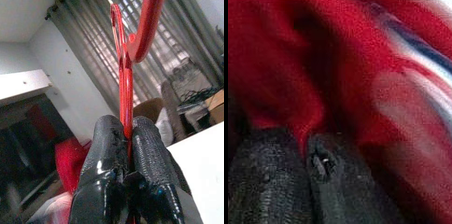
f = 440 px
Estimate how far from the lens point <281, 197> is. Round it. Say it as you would aloud. -> seven centimetres
Tell me if point <342, 191> is beyond 10 centimetres from the camera. Yes or no? -> no
Compare the depth of point <252, 72> and point <378, 221>; which is closer to the camera? -> point <378, 221>
For the log: distance between point <281, 197> and point <298, 114>? Round it. Say it as you would aloud. -> three centimetres
Estimate the true distance between point <342, 191> and point <260, 49>. Round it. Say it as you would aloud. -> four centimetres
What depth does the camera see point <298, 114> at? Round it. Say it as you would aloud. -> ten centimetres
how far away is point <252, 65> from the camera in this shot
Round it. Say it as you would aloud. -> nine centimetres
How far is point <260, 49> from where the picture was taken? Round it. Say it as you would aloud. -> nine centimetres
